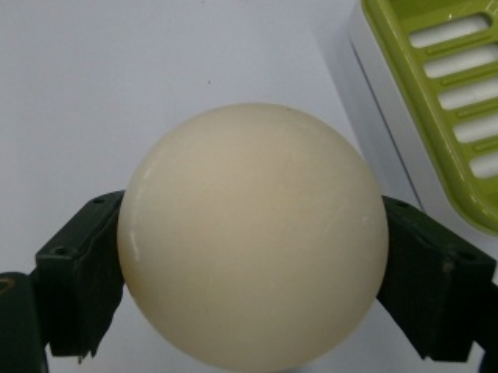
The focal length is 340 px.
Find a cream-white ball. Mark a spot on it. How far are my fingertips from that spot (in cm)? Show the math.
Where the fingertips would meet: at (237, 212), depth ≈ 11.2 cm
Cream-white ball: at (254, 229), depth ≈ 7.3 cm
Forward = object depth − fingertip depth = 7.3 − 11.2 = -3.9 cm
Right of the fingertips ≈ 0.0 cm
Down from the fingertips ≈ 0.1 cm
Distance = √(forward² + right² + down²) = √((-3.9)² + 0.0² + 0.1²) = 3.9 cm
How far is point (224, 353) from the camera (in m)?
0.07
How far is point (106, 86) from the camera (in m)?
0.18
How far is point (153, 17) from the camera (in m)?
0.19
